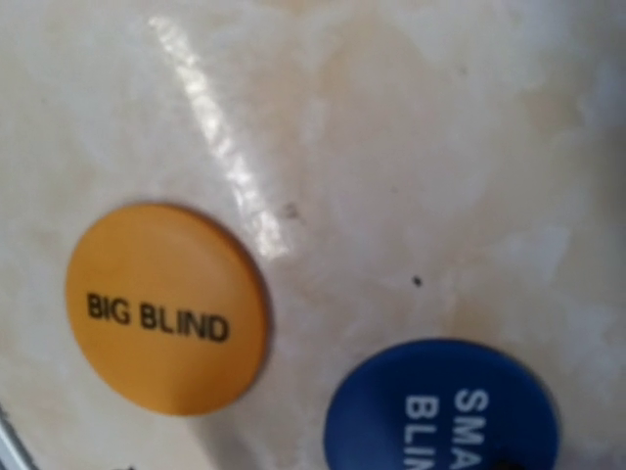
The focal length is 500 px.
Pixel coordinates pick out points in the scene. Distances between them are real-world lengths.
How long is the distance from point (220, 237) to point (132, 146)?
0.088 ft

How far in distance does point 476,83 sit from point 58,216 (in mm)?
93

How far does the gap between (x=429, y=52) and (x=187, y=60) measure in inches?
1.80

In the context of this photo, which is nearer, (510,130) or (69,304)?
(510,130)

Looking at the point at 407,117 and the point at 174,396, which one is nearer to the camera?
the point at 407,117

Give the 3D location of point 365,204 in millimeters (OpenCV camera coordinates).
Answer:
(10, -6, 91)

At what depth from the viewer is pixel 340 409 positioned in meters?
0.098

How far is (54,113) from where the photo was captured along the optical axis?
102mm

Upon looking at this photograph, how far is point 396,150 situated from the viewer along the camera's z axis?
87mm

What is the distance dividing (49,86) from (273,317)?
7.0 centimetres

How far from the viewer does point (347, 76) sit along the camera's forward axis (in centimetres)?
8.6

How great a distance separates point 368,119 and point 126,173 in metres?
0.051

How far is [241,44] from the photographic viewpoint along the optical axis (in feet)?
0.293

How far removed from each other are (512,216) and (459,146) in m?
0.016

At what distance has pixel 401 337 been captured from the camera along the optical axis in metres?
0.095

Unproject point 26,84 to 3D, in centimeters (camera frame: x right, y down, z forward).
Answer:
(-6.4, -3.4, 10.2)

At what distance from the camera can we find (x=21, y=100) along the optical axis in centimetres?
10.3

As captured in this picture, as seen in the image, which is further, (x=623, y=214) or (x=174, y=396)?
(x=174, y=396)

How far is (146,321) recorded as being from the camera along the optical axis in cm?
10.4

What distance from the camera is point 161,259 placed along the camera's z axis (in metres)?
0.100

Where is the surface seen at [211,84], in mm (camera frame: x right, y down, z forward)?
(-18, -29, 92)
